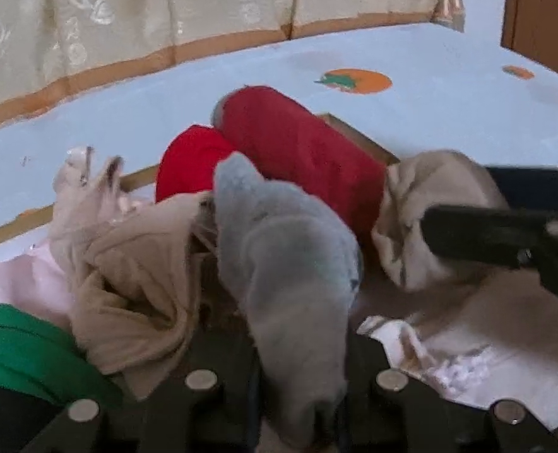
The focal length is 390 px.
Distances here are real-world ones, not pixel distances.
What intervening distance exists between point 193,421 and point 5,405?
88 mm

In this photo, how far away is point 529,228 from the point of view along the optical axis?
95mm

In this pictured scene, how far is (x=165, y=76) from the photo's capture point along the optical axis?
488 millimetres

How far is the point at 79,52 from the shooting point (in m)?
0.437

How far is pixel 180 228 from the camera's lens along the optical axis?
156mm

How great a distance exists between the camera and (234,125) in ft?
0.740

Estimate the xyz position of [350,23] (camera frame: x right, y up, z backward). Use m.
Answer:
(0.120, 0.345, -0.585)

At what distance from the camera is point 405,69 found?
444mm

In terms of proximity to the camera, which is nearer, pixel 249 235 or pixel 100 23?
pixel 249 235

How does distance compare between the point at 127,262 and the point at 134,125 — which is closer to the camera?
the point at 127,262

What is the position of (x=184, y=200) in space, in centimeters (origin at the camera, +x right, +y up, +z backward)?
(-4.2, 1.1, -16.6)

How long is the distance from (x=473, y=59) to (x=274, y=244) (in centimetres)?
53.8

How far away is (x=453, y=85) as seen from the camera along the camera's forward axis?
1.335 ft

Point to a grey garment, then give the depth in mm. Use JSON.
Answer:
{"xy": [290, 270], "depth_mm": 96}

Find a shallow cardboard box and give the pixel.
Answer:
(359,135)

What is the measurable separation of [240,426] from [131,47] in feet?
1.748

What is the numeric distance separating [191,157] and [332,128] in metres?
0.085

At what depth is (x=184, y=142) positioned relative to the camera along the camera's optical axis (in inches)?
9.10

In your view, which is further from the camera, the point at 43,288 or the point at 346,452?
the point at 43,288
